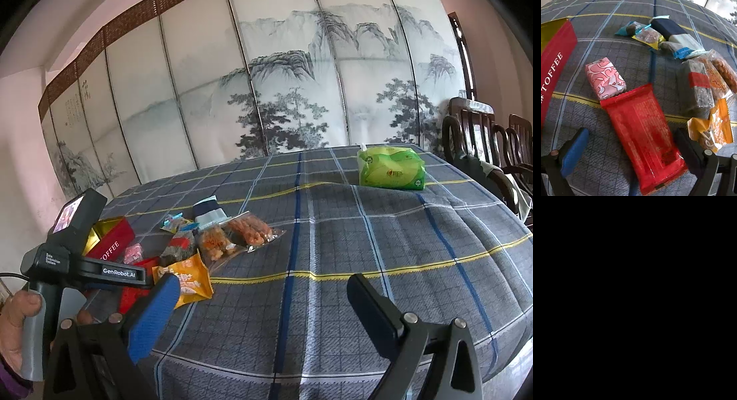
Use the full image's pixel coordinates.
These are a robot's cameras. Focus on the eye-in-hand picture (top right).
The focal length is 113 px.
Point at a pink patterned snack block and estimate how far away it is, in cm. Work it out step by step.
Pixel: (605, 78)
Edge pixels: (590, 84), (618, 73)
Span in pixels = √((618 − 590)² + (84 − 73)²) = 30 px
Actual span ≈ 3.3 cm
Distance = focal length × actual span ÷ span in pixels = 113 × 3.3 ÷ 30 = 12.4 cm
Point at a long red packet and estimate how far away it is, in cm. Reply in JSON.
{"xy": [643, 135], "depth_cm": 10.3}
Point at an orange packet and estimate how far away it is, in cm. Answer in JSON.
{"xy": [716, 131], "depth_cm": 9.9}
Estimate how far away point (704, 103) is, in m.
0.10
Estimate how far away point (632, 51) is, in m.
0.16
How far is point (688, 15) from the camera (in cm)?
24.6
